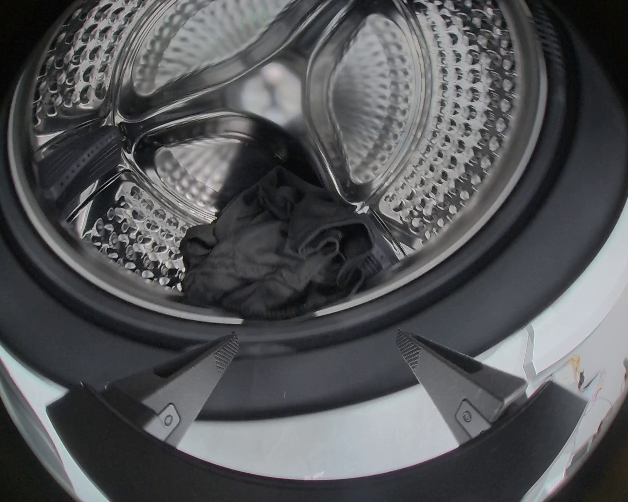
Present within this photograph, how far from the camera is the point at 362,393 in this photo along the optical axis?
90 millimetres

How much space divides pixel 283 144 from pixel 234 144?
7.1cm

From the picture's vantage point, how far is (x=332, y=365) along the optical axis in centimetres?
10.7

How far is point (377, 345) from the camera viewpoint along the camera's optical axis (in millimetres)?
112

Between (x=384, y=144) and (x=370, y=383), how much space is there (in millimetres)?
345

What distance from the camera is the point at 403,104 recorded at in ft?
0.714

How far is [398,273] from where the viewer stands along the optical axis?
138 mm

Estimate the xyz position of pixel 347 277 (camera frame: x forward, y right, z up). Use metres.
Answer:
(0.160, 0.032, -0.026)

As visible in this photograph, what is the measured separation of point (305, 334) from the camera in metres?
0.122

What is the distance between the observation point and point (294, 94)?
0.530 ft

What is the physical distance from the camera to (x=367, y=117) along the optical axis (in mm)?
221

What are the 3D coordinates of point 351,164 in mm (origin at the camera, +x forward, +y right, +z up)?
(277, 66, 151)

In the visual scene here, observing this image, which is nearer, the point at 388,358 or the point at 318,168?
the point at 388,358

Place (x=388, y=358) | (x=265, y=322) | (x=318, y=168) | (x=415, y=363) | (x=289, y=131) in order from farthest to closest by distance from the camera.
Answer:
(x=318, y=168) > (x=289, y=131) > (x=265, y=322) > (x=388, y=358) > (x=415, y=363)

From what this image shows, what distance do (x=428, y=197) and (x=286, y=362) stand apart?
28.2 centimetres

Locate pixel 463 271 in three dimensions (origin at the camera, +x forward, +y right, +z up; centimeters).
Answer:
(9.8, 10.9, -1.6)

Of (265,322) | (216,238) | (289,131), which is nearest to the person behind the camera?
(265,322)

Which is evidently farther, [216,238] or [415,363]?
[216,238]

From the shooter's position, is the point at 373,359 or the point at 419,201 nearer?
the point at 373,359

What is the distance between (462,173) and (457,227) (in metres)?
0.139

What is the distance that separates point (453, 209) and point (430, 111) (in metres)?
0.177

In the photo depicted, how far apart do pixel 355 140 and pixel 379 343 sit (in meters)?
0.285

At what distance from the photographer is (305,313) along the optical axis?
0.450 ft
